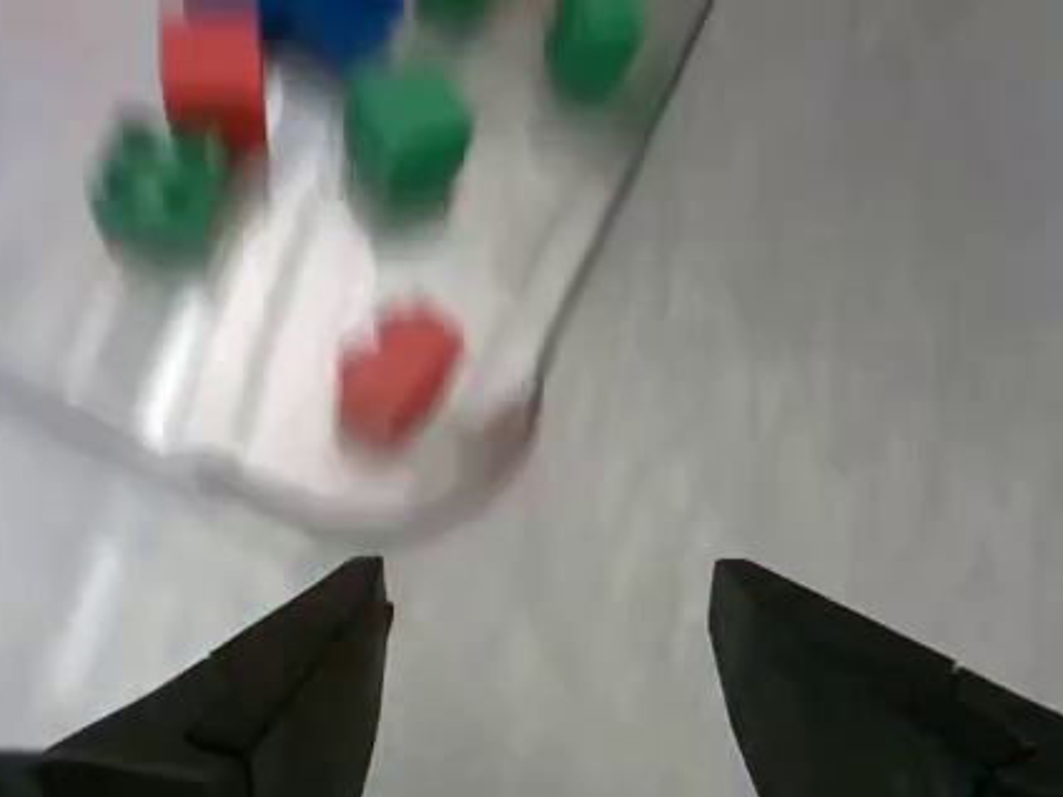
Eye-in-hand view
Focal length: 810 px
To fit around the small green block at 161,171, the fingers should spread 3.6 centimetres.
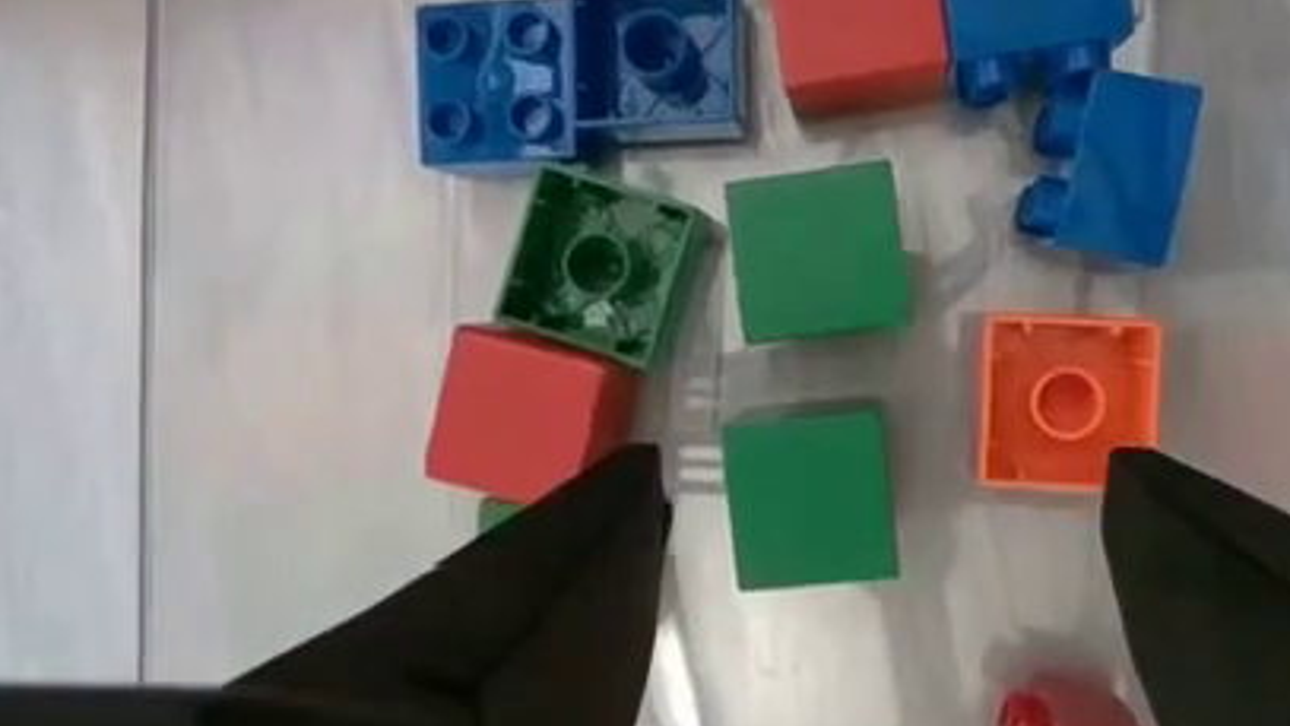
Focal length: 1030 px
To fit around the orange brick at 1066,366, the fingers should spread 3.2 centimetres.
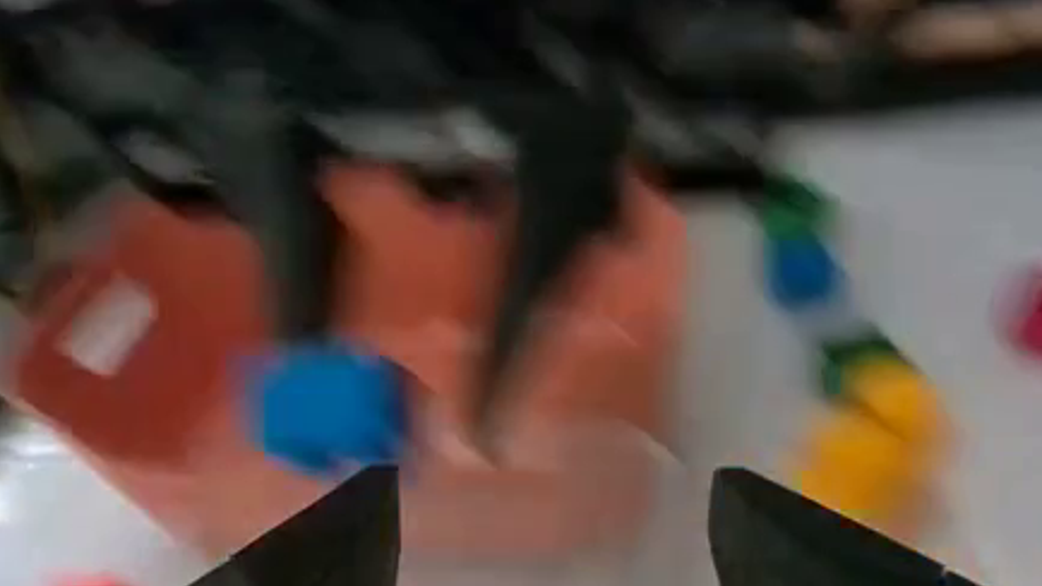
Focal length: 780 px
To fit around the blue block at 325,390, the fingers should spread 3.5 centimetres.
